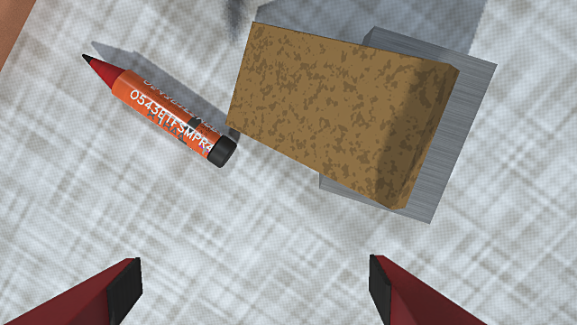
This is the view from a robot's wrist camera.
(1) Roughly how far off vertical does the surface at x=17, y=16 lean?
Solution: 0°.
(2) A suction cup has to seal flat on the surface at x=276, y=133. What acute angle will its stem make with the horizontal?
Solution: 52°.
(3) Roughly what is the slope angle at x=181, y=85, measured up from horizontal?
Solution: 0°.
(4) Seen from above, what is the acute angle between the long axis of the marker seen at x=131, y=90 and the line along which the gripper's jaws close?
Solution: 35°.
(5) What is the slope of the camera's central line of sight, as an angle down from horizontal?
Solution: 77°.
